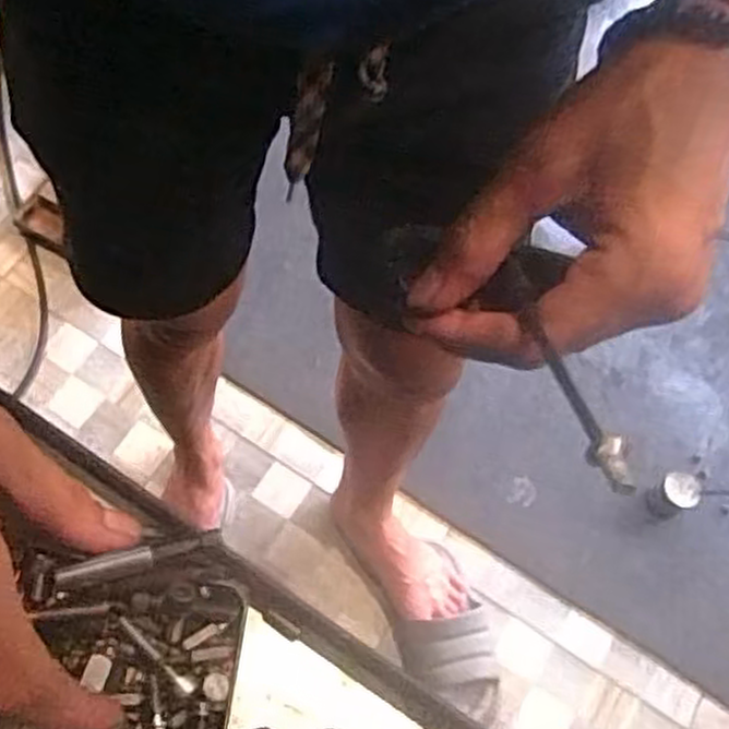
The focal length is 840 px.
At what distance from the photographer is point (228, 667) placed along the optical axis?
0.284 m

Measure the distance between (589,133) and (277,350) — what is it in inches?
41.45

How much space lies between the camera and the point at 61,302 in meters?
1.337

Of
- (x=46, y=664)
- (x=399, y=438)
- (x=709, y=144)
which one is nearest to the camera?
(x=46, y=664)

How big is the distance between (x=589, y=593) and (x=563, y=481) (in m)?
0.175

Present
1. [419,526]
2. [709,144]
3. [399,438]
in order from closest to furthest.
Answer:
[709,144] → [399,438] → [419,526]

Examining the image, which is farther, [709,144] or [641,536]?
[641,536]

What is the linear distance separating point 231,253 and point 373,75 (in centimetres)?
22.0

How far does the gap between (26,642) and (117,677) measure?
2.64 inches

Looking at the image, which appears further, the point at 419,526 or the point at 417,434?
the point at 419,526

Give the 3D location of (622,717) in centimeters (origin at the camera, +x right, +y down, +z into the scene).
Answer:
(35.6, 50.7, 125.2)

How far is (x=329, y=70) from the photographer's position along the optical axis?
0.464m

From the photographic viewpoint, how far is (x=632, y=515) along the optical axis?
1.394 m

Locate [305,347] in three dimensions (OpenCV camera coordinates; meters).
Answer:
(-0.102, -0.023, 1.352)

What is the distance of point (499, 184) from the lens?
0.318m

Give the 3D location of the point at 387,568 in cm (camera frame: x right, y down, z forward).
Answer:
(2.6, 28.4, 116.8)

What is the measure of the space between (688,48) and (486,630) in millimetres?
1014

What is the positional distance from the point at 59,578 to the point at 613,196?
22.9 cm

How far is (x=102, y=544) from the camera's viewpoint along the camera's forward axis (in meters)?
0.289

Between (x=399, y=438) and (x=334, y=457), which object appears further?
(x=334, y=457)

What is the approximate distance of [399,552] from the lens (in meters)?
1.178

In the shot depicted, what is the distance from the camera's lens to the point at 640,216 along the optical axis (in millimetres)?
302

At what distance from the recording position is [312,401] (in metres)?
1.340
